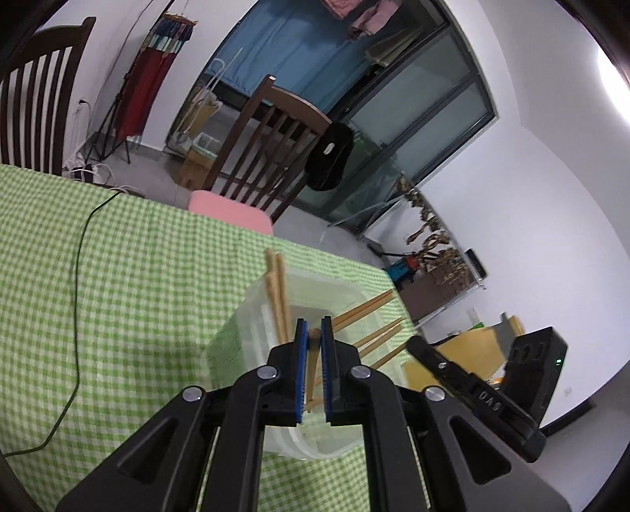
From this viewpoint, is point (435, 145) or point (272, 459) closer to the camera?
point (272, 459)

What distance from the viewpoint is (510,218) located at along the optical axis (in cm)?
187.0

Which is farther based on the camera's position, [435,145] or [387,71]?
[435,145]

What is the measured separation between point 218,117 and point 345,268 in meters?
2.46

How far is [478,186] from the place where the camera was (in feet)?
7.00

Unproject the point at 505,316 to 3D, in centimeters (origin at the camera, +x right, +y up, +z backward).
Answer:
(42.0, -11.1, -39.3)

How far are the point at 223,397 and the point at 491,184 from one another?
9.701 ft

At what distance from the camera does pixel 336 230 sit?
259.0 centimetres

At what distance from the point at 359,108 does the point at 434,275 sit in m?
1.62

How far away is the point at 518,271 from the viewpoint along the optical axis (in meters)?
1.78

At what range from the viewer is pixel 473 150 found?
2118 mm

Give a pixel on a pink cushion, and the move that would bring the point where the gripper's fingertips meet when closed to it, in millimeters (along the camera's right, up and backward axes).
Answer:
(232,211), offset (-302, 241, -742)

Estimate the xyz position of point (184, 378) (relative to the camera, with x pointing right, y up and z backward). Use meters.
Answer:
(-0.149, -0.132, -0.232)

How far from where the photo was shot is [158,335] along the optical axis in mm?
240

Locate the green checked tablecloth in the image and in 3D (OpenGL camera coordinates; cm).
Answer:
(118,256), at (-26.1, 1.2, -24.9)

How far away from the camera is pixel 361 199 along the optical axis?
8.308 feet

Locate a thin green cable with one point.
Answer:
(75, 301)

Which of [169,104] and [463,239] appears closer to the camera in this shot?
[169,104]

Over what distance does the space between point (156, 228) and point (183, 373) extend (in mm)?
221

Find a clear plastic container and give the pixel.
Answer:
[252,315]

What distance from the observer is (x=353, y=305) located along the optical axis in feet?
0.85
